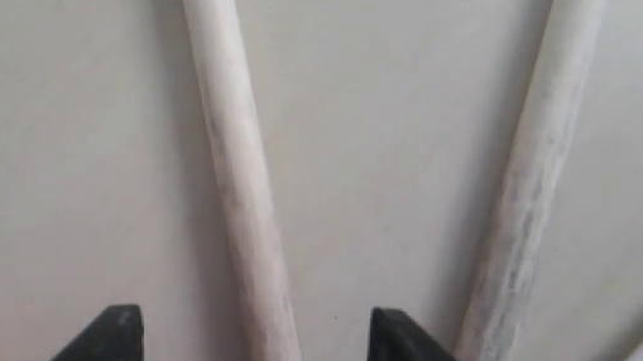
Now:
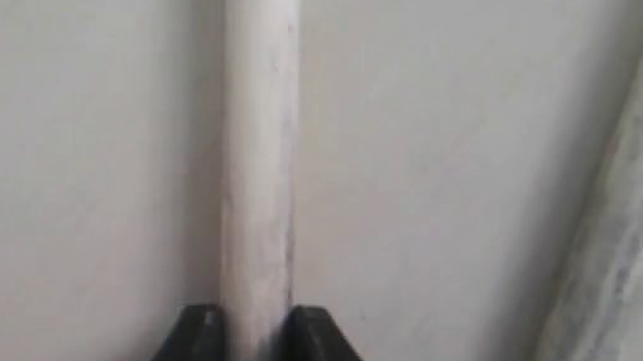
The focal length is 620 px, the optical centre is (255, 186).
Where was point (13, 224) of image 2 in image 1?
[62, 245]
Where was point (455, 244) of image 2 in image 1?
[401, 259]
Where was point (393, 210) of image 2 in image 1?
[357, 234]
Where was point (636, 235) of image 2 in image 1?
[520, 247]
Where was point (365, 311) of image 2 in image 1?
[338, 310]
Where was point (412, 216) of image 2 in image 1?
[370, 239]
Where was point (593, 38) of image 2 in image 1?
[484, 119]
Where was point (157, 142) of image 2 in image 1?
[182, 182]
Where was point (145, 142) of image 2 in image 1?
[173, 182]
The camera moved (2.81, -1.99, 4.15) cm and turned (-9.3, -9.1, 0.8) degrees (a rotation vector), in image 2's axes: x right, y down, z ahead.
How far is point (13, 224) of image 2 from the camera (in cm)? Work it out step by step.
Same point in image 1: (62, 245)
Lens distortion: small
With the camera's turn undone = (62, 245) rotated by (9.3, 9.1, -0.8) degrees = (166, 146)
Parallax in x = 166 − 13 = 153 px
Pixels from centre = 166 − 255 = -89 px
Depth = (focal length × move right − pixels from centre × move ahead) / parallax = (620 × 2.81 − (-89) × 4.15) / 153 = (1742.2 − (-369.35)) / 153 = 2111.55 / 153 = 13.8 cm
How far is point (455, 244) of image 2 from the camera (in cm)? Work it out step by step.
Same point in image 1: (401, 259)
Lens distortion: small
With the camera's turn undone = (401, 259) rotated by (9.3, 9.1, -0.8) degrees = (509, 156)
Parallax in y = 156 − 244 = -88 px
Pixels from centre = 156 − 186 = -30 px
Depth = (focal length × move down − pixels from centre × move ahead) / parallax = (620 × (-1.99) − (-30) × 4.15) / (-88) = (-1233.8 − (-124.5)) / (-88) = -1109.3 / (-88) = 12.6 cm
